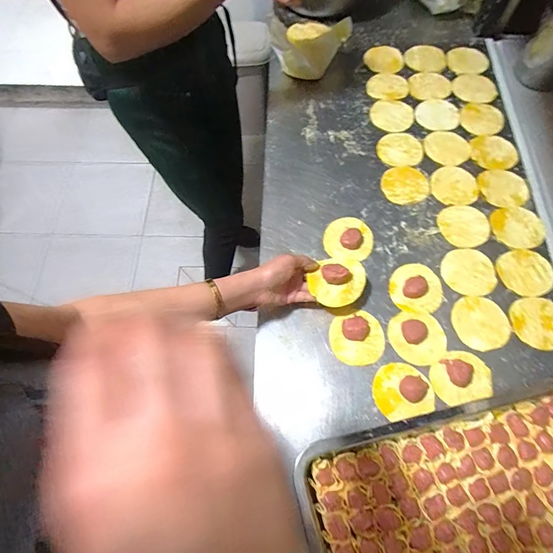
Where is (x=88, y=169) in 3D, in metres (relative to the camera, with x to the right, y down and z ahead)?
(-0.929, -0.530, 1.776)

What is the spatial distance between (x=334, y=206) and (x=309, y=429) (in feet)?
1.21

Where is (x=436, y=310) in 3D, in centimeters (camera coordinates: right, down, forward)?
(24.9, 5.3, 55.6)

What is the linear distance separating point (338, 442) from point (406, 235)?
0.35 metres

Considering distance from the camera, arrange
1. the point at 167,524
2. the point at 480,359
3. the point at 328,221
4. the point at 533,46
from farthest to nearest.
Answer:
1. the point at 533,46
2. the point at 328,221
3. the point at 480,359
4. the point at 167,524

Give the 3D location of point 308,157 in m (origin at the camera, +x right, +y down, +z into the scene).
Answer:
(0.060, -0.223, 0.671)

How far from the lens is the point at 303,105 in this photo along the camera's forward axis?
0.72 m

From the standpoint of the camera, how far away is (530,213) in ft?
2.03

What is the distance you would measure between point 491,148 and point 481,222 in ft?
0.57

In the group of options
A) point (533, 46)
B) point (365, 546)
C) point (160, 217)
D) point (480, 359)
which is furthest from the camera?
point (160, 217)

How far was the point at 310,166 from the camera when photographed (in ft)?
2.18

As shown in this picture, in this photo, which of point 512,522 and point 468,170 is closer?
point 512,522

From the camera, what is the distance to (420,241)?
23.88 inches

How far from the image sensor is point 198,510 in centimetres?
10.4

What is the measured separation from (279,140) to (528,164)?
1.531 ft

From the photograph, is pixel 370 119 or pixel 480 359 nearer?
pixel 480 359

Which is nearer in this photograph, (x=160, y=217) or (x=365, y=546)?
(x=365, y=546)

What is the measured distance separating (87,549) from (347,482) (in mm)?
412

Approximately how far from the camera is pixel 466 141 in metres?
0.69

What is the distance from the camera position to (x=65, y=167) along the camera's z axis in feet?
5.81

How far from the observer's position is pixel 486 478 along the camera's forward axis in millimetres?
441

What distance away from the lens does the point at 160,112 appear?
2.574ft

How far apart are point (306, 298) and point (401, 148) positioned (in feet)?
1.21
